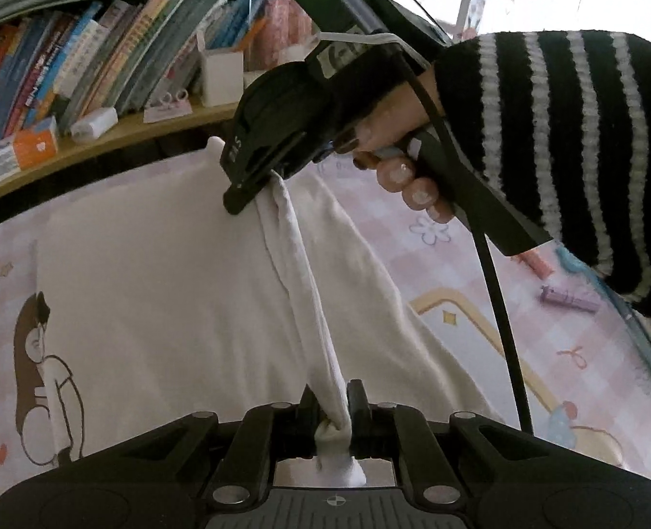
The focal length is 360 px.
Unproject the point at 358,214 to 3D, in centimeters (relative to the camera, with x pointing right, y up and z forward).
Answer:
(3.0, 4.7, 33.9)

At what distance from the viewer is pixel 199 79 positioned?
1.404 feet

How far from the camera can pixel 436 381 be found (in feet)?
0.69

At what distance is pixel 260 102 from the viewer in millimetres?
158

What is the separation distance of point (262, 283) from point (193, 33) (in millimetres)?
372

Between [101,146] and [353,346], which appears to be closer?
[353,346]

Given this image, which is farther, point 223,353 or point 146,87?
point 146,87

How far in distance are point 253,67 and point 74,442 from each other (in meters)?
0.47

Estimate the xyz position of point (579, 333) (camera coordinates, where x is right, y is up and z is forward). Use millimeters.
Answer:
(226, -55, 259)

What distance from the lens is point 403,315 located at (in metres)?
0.25

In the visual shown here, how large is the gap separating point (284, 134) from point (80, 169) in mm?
375

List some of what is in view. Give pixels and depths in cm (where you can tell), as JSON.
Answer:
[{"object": "cream-white garment", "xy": [183, 279], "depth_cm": 25.1}, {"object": "book", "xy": [650, 337]}]

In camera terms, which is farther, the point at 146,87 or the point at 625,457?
the point at 146,87

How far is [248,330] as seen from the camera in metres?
0.23

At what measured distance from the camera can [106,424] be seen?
174mm

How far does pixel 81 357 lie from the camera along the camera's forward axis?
202mm

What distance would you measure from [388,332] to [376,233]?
0.11 meters

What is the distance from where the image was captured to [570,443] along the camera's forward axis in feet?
0.61
